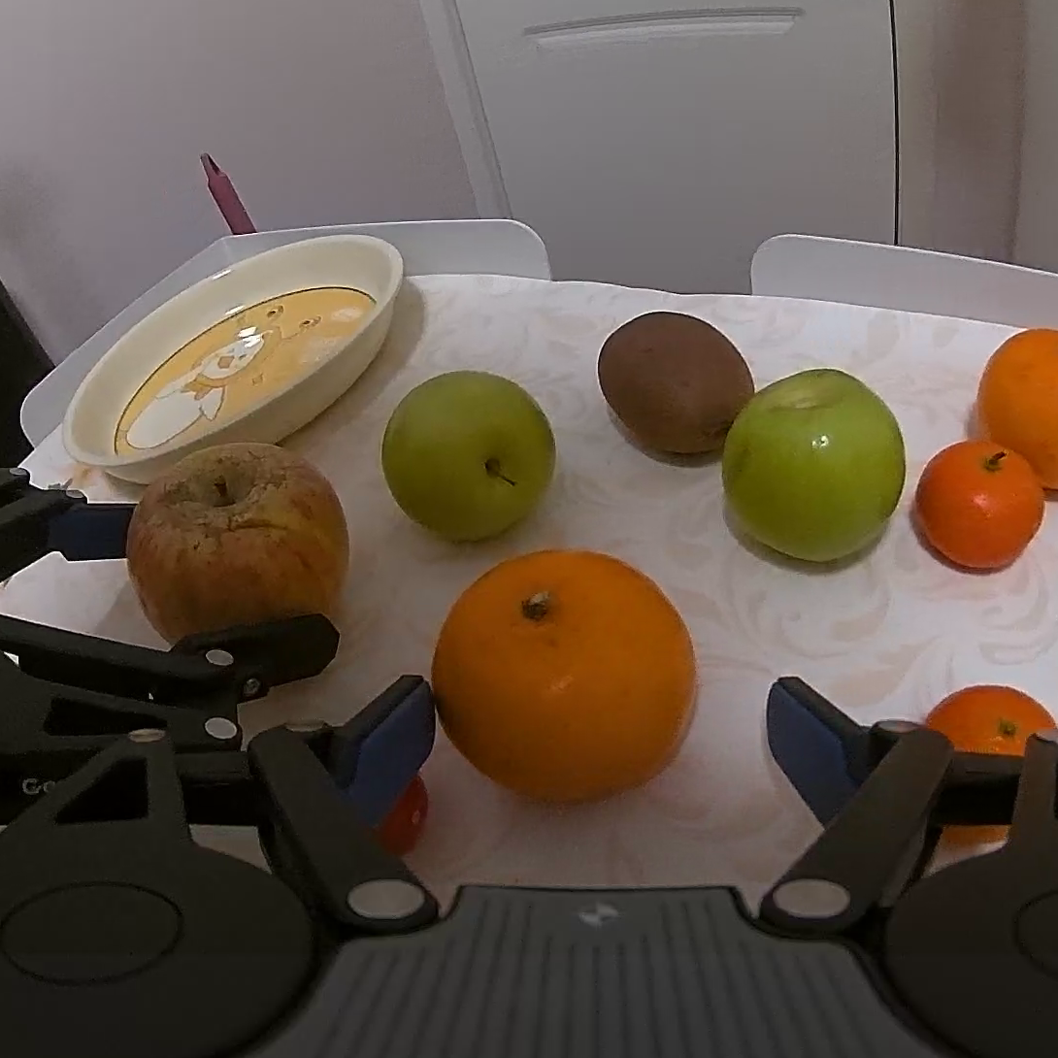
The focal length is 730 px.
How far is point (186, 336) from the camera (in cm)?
39.0
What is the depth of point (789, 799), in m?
0.16
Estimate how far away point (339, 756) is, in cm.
10.2
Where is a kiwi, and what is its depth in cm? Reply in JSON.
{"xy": [675, 379], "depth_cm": 23.4}
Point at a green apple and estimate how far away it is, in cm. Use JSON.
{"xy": [815, 448], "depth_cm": 18.1}
